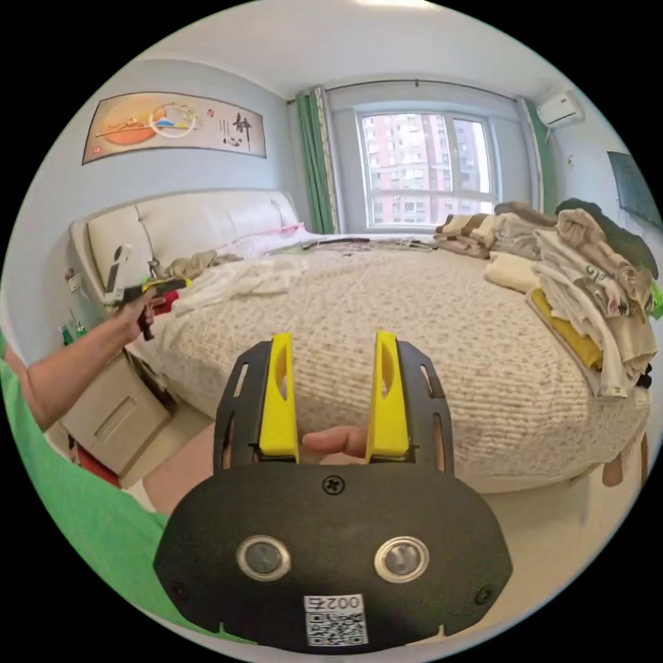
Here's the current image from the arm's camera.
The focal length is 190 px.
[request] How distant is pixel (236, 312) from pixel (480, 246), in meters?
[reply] Roughly 1.362 m in a straight line.
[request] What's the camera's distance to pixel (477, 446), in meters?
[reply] Pixel (477, 446) sits about 0.245 m away.
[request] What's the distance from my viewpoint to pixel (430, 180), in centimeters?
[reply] Roughly 238.2 cm.
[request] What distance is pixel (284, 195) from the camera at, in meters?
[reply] I'd say 2.327 m.
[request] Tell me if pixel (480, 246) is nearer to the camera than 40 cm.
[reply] No
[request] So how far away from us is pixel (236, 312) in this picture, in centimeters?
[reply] About 57.0 cm from the camera.
